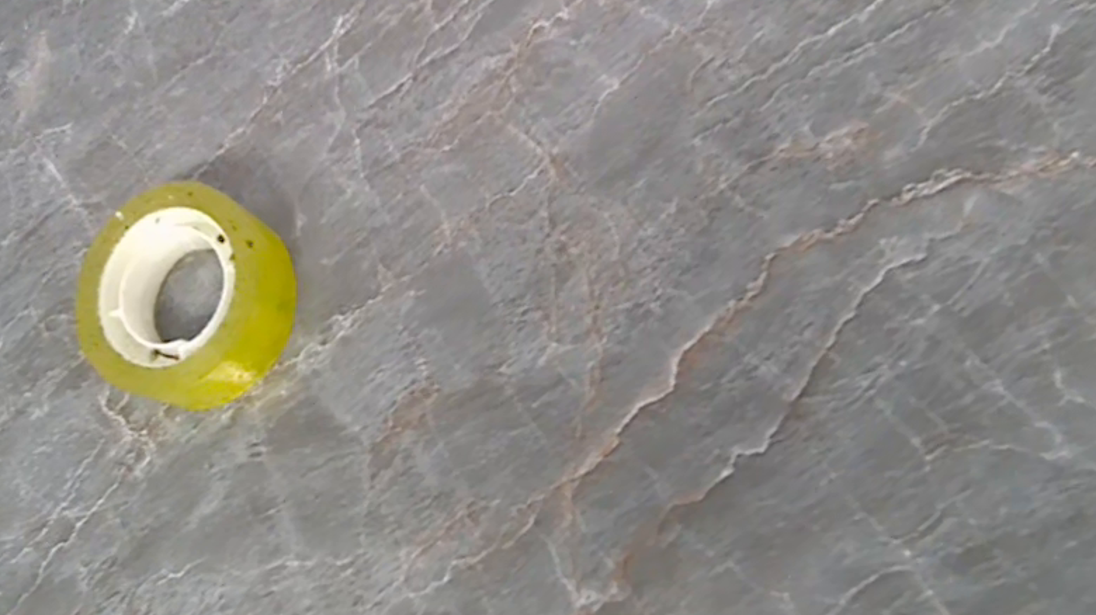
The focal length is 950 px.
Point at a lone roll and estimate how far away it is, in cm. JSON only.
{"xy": [266, 332], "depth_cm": 22.0}
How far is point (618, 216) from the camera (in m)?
0.21
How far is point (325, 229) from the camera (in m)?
0.23
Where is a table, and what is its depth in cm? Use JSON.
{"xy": [1046, 254], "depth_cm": 19.0}
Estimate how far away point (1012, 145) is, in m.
0.20
